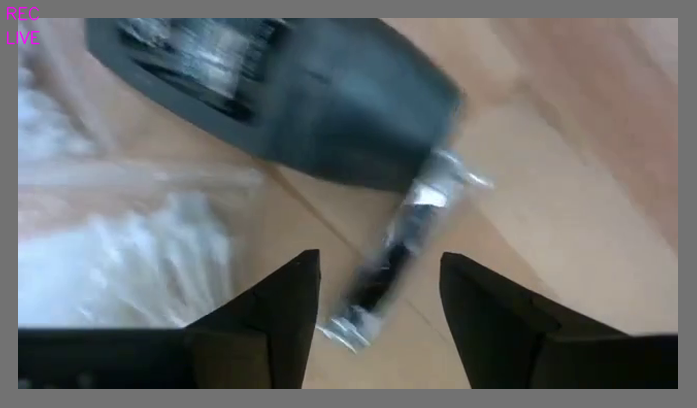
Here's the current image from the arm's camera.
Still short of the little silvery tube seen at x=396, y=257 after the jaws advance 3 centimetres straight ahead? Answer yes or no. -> no
